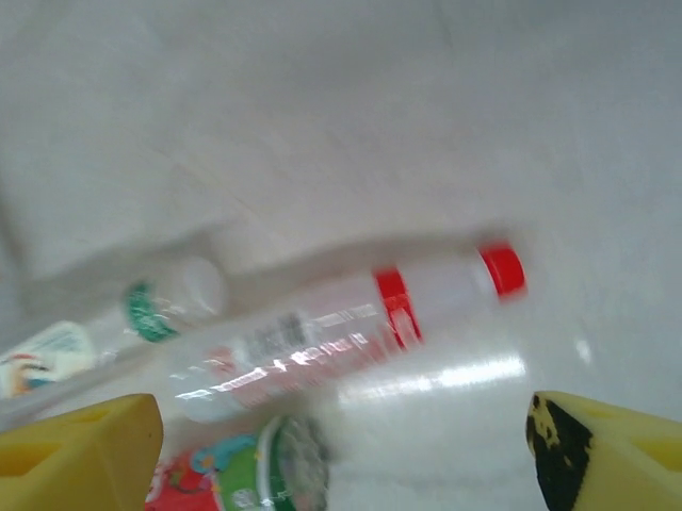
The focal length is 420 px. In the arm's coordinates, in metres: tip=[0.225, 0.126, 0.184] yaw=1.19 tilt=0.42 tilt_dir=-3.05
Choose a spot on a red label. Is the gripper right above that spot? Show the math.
Red label: at (394, 293)
Spot straight below the gripper: (390, 301)
Offset right in the image ≈ 0.002 m
Offset up in the image ≈ 0.004 m
Image right, in the arm's axes = (cos(yaw), sin(yaw)) = (cos(1.19), sin(1.19)) = (0.372, 0.928)
Image up, in the arm's axes = (-sin(yaw), cos(yaw)) = (-0.928, 0.372)
Move = offset right * image right + offset up * image up = 0.002 * (0.372, 0.928) + 0.004 * (-0.928, 0.372) = (-0.003, 0.003) m
Target = tip + move = (0.225, 0.126) + (-0.003, 0.003) = (0.222, 0.129) m
Distance to move = sqrt((-0.003)^2 + 0.003^2) = 0.004 m
Lined up (within 0.02 m)? 0.004 < 0.02, so yes
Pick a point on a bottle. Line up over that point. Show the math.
Bottle: at (344, 325)
Spot straight below the gripper: (390, 301)
Offset right in the image ≈ -0.024 m
Offset up in the image ≈ -0.012 m
Image right, in the arm's axes = (cos(yaw), sin(yaw)) = (cos(1.19), sin(1.19)) = (0.372, 0.928)
Image up, in the arm's axes = (-sin(yaw), cos(yaw)) = (-0.928, 0.372)
Move = offset right * image right + offset up * image up = -0.024 * (0.372, 0.928) + (-0.012) * (-0.928, 0.372) = (0.002, -0.027) m
Target = tip + move = (0.225, 0.126) + (0.002, -0.027) = (0.227, 0.099) m
Distance to move = sqrt(0.002^2 + (-0.027)^2) = 0.027 m
Lined up to begin with (within 0.02 m)? 0.027 >= 0.02, so no
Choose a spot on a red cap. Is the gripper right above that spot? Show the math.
Red cap: at (503, 263)
Spot straight below the gripper: (390, 301)
Offset right in the image ≈ 0.058 m
Offset up in the image ≈ 0.019 m
Image right, in the arm's axes = (cos(yaw), sin(yaw)) = (cos(1.19), sin(1.19)) = (0.372, 0.928)
Image up, in the arm's axes = (-sin(yaw), cos(yaw)) = (-0.928, 0.372)
Move = offset right * image right + offset up * image up = 0.058 * (0.372, 0.928) + 0.019 * (-0.928, 0.372) = (0.004, 0.061) m
Target = tip + move = (0.225, 0.126) + (0.004, 0.061) = (0.229, 0.187) m
Distance to move = sqrt(0.004^2 + 0.061^2) = 0.061 m
Lined up (within 0.02 m)? 0.061 >= 0.02, so no
